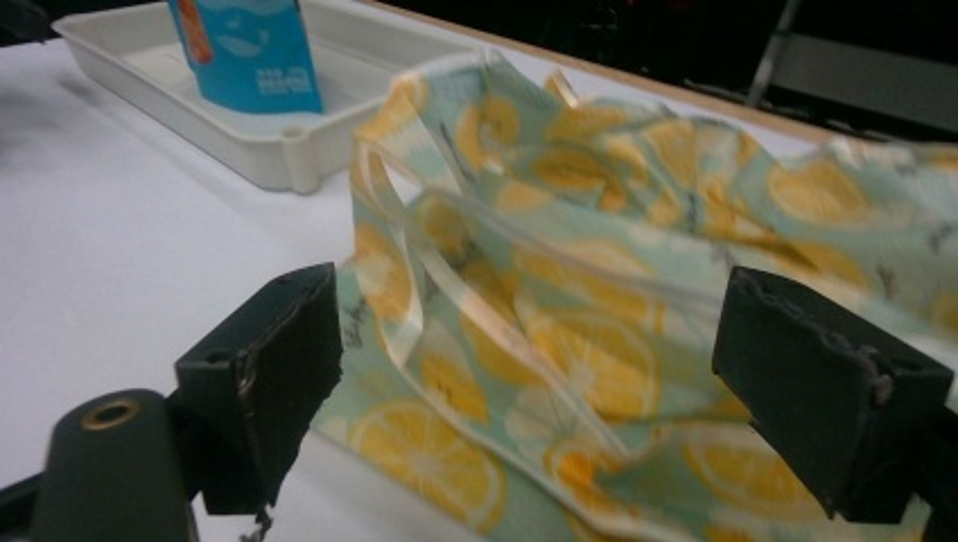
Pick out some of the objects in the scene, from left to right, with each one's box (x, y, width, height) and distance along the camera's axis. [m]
white plastic tray: [54, 0, 418, 194], 0.453 m
blue snack bag: [167, 0, 156, 113], 0.337 m
lemon print fabric apron: [314, 54, 644, 488], 0.170 m

